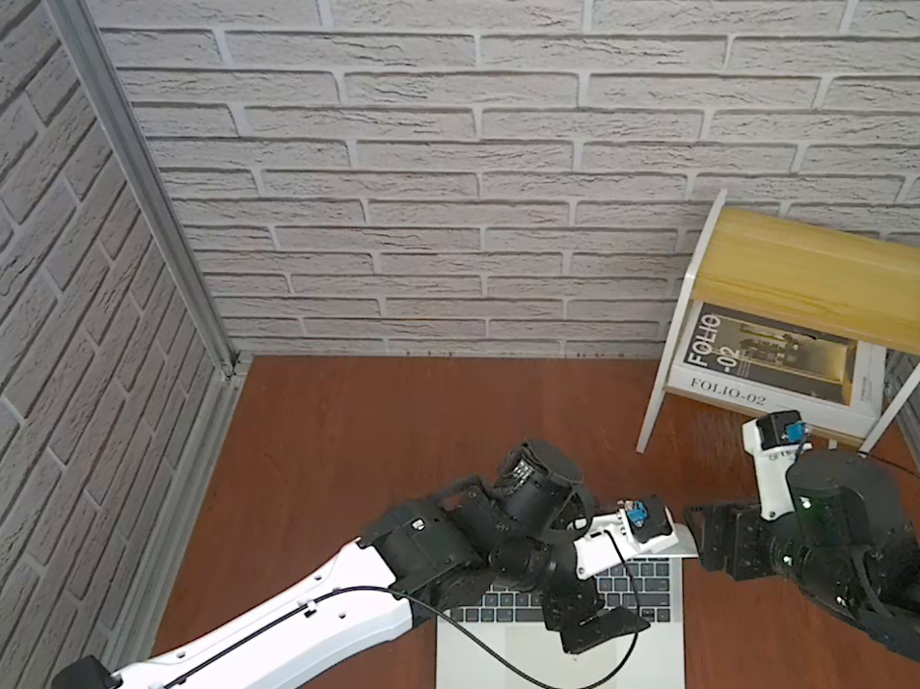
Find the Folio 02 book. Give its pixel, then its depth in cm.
(734, 354), 96.2 cm
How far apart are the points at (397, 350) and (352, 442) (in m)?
0.218
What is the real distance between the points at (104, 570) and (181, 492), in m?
0.204
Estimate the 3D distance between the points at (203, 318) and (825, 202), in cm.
99.7
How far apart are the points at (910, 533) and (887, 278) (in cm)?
48.0
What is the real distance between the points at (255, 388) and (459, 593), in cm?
82.6
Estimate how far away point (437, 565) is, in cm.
48.8
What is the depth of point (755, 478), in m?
0.616
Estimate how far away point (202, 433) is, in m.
1.179
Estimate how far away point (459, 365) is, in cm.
122.5
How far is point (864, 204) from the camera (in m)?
1.033
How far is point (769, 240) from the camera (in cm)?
92.0
